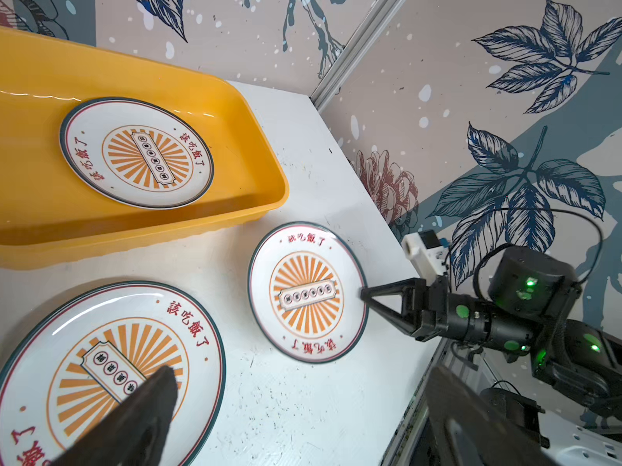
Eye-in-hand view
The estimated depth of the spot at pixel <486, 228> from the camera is 62.2 centimeters.
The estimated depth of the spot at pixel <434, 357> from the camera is 57.6 centimeters.
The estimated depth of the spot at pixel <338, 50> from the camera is 71.6 centimeters.
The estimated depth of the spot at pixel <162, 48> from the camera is 46.3 centimeters.
